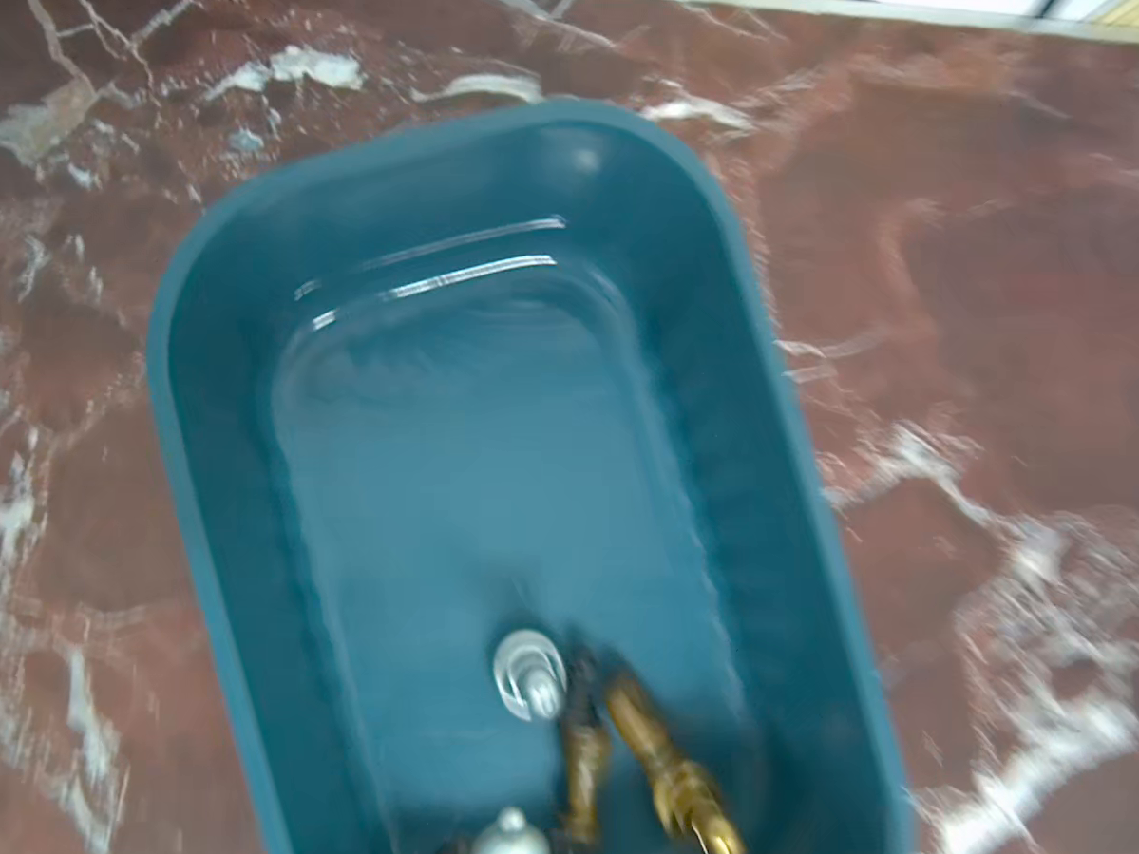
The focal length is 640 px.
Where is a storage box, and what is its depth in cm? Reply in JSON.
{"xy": [773, 551], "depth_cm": 20.0}
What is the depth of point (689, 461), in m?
0.232
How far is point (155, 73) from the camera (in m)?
0.233
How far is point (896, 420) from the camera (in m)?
0.252
